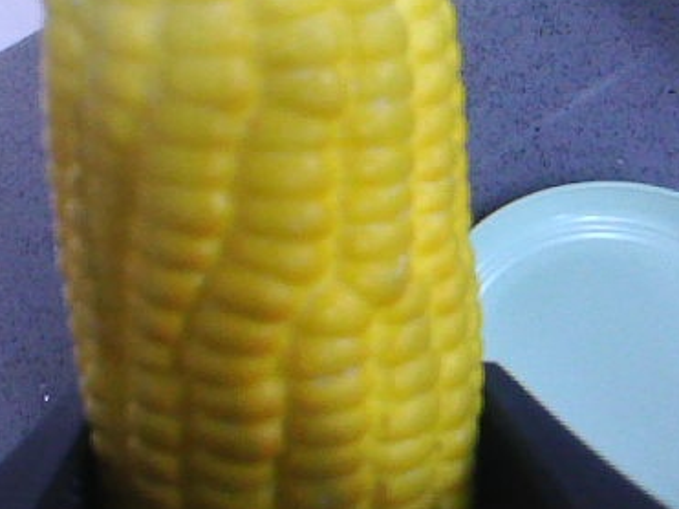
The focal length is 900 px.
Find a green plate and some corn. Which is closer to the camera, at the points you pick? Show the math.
Green plate: pixel (650, 317), depth ≈ 44.6 cm
Corn: pixel (257, 125), depth ≈ 8.1 cm
Compare the depths: 8.1 < 44.6
Answer: corn
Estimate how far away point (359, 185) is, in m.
0.085
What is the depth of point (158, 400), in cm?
9.1
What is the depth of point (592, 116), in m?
0.513
